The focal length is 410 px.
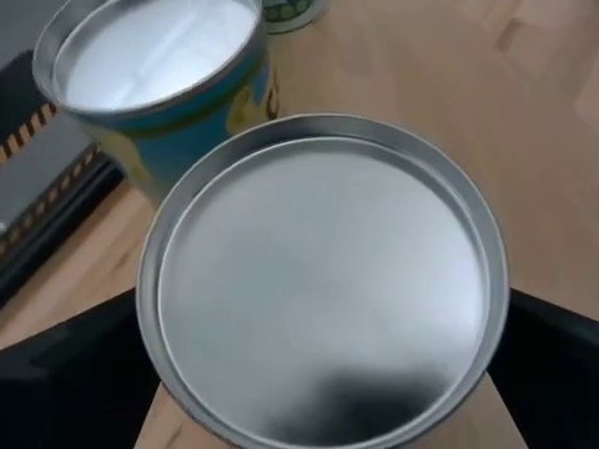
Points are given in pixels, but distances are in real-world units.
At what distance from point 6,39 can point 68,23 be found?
2.541 m

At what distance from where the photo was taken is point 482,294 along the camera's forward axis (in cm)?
8.1

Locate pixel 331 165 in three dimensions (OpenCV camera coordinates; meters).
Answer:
(0.008, -0.014, 0.098)

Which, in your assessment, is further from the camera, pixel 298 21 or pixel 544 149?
pixel 298 21

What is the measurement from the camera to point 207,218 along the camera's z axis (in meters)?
0.094

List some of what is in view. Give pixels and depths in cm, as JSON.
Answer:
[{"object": "silver-topped can", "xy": [323, 275], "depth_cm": 8.7}]

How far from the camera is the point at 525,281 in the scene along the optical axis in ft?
0.549

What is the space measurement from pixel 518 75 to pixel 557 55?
0.256 metres

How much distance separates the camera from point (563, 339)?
0.244 ft

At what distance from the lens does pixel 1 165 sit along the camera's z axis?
1.607 m

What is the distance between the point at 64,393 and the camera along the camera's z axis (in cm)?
6.0

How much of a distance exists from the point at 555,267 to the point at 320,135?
12.8cm

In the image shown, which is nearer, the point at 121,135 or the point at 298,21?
the point at 121,135

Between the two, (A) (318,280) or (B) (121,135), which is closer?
(A) (318,280)

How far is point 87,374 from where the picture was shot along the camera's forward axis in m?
0.066

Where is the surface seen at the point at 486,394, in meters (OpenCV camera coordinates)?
(0.069, 0.063, 0.149)

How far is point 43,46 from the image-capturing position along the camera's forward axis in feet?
0.392

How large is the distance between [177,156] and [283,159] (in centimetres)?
3.5
